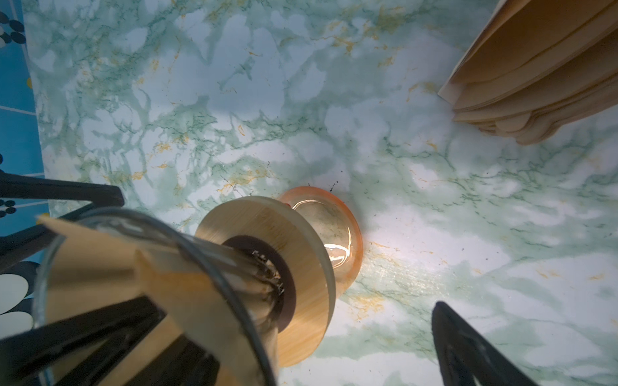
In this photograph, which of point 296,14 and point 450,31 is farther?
point 296,14

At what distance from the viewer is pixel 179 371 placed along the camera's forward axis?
70mm

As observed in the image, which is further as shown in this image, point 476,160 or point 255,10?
point 255,10

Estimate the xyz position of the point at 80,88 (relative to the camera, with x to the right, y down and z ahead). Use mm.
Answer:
(-334, -145, 358)

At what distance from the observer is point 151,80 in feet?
0.96

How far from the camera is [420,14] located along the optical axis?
15.9 centimetres

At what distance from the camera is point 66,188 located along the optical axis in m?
0.15

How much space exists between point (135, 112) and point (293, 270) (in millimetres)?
326

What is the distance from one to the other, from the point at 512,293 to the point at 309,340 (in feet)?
0.53

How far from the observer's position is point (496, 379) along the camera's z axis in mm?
57

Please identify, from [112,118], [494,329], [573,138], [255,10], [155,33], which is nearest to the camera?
[573,138]

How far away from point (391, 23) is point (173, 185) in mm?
303

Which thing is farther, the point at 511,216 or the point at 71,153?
the point at 71,153

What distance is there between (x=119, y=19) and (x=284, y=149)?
0.28 meters

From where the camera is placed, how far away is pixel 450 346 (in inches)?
3.00

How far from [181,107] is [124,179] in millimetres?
156

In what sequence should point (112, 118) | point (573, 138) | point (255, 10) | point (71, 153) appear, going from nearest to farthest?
point (573, 138) < point (255, 10) < point (112, 118) < point (71, 153)

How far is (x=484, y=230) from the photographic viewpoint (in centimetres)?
16.4

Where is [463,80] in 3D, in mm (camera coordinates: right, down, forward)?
(106, -73, 143)

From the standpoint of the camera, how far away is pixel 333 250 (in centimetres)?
22.1

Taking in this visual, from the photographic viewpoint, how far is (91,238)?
0.07m

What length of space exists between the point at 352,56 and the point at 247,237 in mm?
161

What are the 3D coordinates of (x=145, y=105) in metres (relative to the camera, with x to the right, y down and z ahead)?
(-0.210, -0.106, 0.306)
